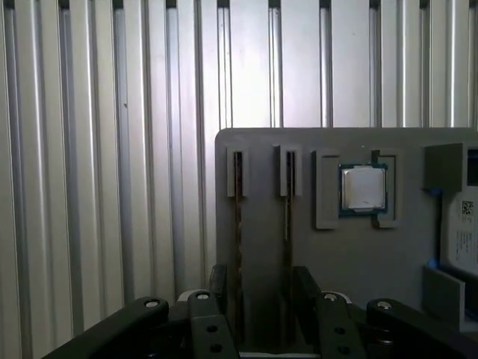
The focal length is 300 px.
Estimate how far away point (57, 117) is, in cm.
22.1
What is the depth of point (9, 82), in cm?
22.1
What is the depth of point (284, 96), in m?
0.226
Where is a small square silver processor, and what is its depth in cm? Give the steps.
Location: (364, 192)
Edges: (363, 165), (363, 211)
Size in the image = 211 − 165 = 46 px
Real size ≈ 3.3 cm
Distance = focal length × real size / size in the image = 300 × 3.3 / 46 = 21.5 cm
